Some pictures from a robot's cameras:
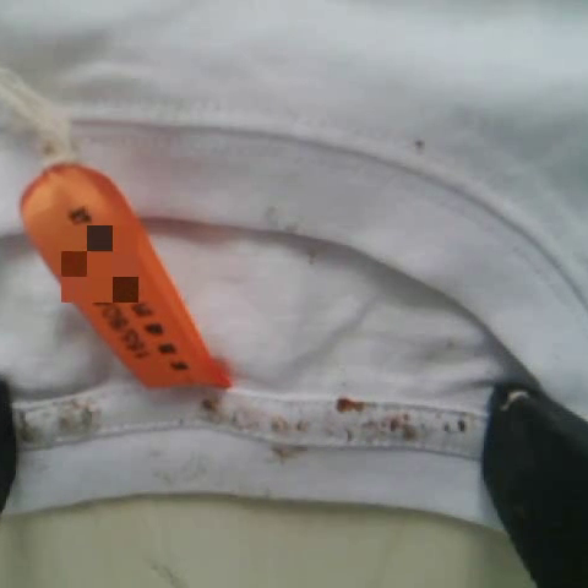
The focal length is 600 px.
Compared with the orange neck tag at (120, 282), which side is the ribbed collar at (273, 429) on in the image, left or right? right
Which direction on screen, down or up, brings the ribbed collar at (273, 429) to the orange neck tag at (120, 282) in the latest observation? up
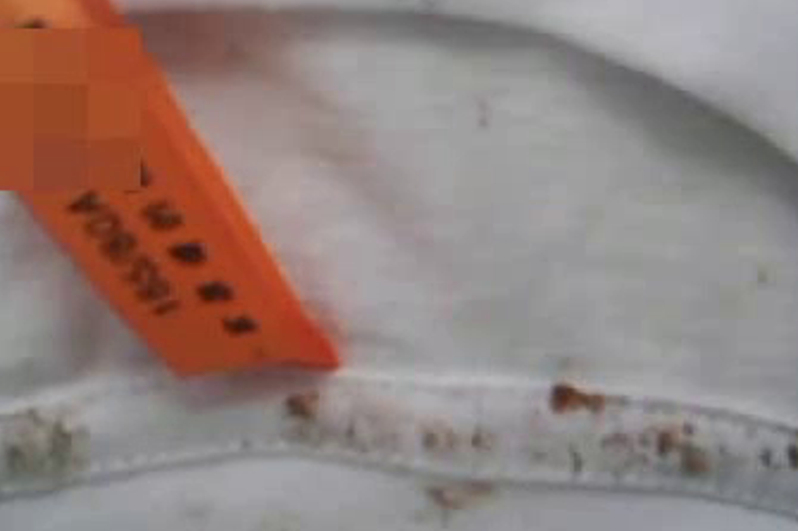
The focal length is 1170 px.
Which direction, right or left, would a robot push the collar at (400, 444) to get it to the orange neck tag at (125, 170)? left
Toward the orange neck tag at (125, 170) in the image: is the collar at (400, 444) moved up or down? up
